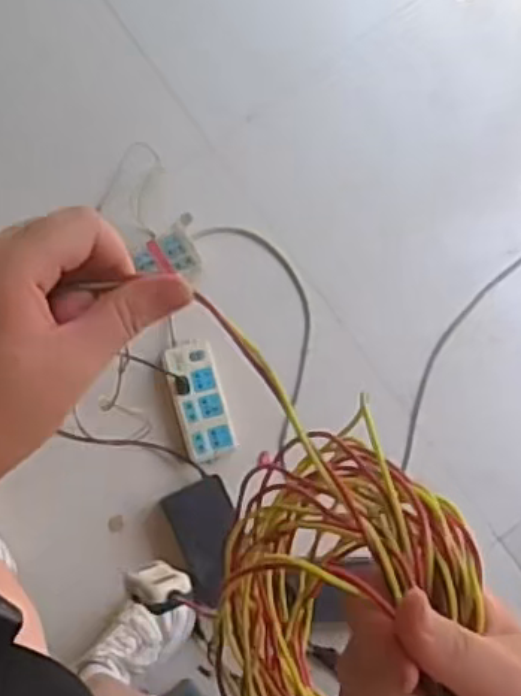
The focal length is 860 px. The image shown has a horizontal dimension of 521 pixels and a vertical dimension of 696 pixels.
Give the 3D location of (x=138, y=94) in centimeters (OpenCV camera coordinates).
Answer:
(-19.0, -38.9, 134.2)

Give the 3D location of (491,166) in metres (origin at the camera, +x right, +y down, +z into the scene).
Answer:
(0.366, -0.286, 1.415)

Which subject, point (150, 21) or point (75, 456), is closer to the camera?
point (75, 456)

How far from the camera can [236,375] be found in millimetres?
1267

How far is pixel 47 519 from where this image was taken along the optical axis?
120.2 centimetres

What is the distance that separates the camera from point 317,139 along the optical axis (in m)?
1.38

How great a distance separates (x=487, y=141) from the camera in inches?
55.97

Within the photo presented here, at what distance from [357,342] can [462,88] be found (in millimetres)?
446

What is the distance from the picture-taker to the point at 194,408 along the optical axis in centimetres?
125.0

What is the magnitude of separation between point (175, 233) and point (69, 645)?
621 millimetres

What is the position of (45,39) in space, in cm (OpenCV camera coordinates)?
(-33.4, -47.6, 134.3)

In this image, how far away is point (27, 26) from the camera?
133.8 cm

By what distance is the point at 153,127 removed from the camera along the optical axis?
1.33 meters

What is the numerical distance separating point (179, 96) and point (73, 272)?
1.07 m

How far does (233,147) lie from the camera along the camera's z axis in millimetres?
1348

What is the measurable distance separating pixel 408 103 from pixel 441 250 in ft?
0.79

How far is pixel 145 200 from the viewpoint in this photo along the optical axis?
1.27 m

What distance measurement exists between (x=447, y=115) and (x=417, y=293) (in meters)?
0.29

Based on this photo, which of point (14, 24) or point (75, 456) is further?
point (14, 24)

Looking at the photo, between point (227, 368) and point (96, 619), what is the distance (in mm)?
412
